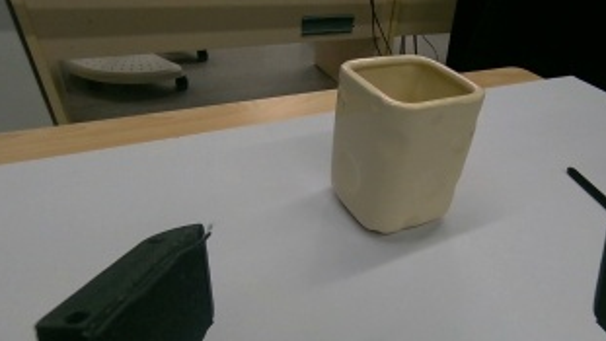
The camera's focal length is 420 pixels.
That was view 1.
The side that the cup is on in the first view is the right.
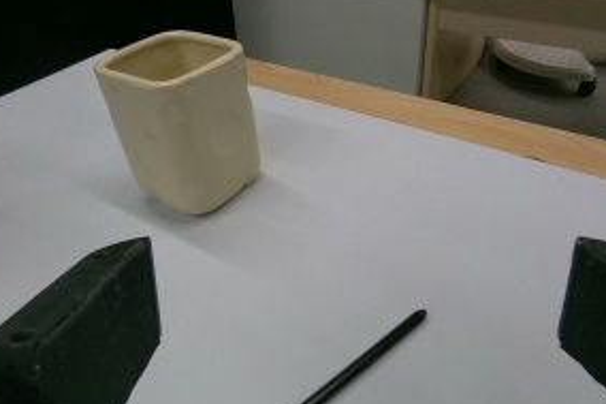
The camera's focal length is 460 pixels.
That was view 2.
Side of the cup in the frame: left.
